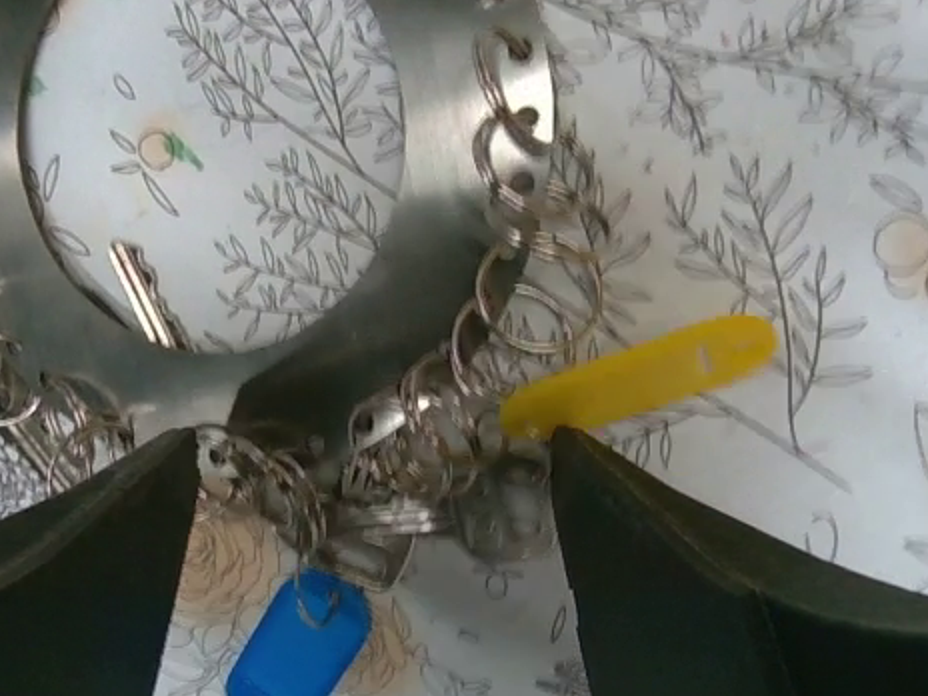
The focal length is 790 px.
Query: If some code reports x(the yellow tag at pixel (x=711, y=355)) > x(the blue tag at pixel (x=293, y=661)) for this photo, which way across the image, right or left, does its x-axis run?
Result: right
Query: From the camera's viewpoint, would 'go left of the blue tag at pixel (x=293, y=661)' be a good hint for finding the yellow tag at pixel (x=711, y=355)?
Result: no
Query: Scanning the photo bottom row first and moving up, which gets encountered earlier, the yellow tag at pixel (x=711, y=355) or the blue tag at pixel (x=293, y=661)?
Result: the blue tag
